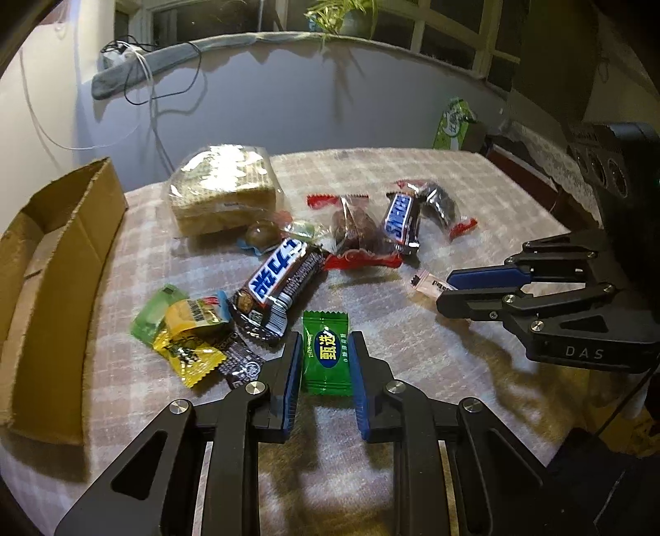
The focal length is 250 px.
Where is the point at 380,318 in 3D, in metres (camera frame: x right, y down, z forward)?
(0.036, 0.029, 0.158)

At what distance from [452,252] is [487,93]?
106.7 centimetres

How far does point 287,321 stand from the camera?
0.499 feet

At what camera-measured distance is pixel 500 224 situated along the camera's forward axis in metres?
0.246

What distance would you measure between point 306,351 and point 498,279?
128 mm

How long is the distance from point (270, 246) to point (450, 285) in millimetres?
130

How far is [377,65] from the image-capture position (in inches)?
21.70

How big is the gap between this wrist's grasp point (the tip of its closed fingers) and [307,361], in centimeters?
1.9

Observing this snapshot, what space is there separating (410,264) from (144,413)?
21.1 centimetres

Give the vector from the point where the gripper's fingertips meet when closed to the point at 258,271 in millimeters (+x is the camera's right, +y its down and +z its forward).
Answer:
(-41, -37, 21)

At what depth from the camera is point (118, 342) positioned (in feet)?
0.408

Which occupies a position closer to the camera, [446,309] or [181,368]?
[181,368]

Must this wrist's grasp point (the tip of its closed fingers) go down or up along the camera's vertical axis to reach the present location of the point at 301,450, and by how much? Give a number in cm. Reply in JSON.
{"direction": "down", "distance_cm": 5.2}

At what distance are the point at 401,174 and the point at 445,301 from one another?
207 mm

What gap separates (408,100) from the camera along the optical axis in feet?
2.202

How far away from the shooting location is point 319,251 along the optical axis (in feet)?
0.556

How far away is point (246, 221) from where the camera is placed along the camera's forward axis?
0.583ft

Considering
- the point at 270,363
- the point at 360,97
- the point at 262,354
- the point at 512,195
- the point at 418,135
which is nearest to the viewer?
the point at 270,363

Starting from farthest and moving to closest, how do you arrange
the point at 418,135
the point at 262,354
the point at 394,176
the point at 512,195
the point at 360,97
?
the point at 418,135 > the point at 360,97 > the point at 512,195 > the point at 394,176 > the point at 262,354

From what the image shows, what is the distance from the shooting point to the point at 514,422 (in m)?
0.110

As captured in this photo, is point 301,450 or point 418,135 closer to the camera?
point 301,450

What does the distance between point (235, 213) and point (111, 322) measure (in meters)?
0.125

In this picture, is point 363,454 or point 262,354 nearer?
point 363,454

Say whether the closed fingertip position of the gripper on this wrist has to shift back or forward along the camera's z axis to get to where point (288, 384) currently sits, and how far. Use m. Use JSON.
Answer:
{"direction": "back", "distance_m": 0.045}

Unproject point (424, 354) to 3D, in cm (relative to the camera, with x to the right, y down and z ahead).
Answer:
(6.1, 4.9, 14.2)

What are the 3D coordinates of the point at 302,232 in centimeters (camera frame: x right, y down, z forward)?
(-1.7, -3.1, 18.9)

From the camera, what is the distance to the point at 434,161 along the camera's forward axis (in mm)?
337
